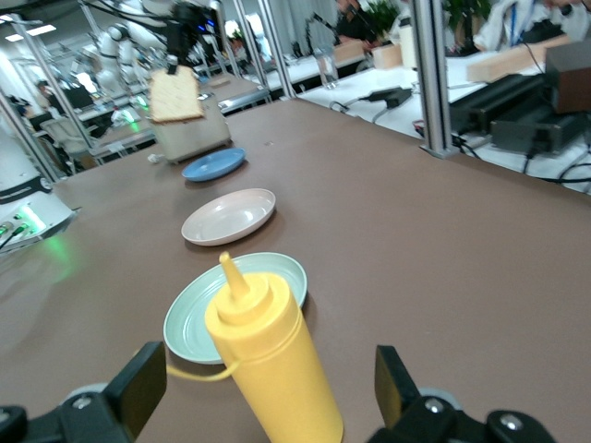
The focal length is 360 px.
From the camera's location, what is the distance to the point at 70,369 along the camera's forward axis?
18.97 inches

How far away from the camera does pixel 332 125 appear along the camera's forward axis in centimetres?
113.2

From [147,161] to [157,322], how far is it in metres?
1.117

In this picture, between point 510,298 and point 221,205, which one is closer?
point 510,298

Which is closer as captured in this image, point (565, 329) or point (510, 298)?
point (565, 329)

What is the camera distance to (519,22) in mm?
1609

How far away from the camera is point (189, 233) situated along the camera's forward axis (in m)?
0.697

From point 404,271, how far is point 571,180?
11.93 inches

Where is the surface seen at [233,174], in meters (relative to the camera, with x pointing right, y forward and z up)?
(-0.180, 0.996, 0.134)

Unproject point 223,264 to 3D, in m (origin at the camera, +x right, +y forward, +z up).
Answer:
(-0.048, 0.229, -0.027)

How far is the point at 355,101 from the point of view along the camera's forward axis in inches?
52.95

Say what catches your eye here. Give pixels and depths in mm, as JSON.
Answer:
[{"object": "yellow bottle", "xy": [270, 360], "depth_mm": 225}]

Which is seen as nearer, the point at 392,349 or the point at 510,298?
the point at 392,349

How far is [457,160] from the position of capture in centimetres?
69.2

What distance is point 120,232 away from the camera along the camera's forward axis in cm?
86.9

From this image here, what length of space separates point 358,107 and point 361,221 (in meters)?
0.785

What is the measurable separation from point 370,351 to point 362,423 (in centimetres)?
7.7

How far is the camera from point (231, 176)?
99.0 cm
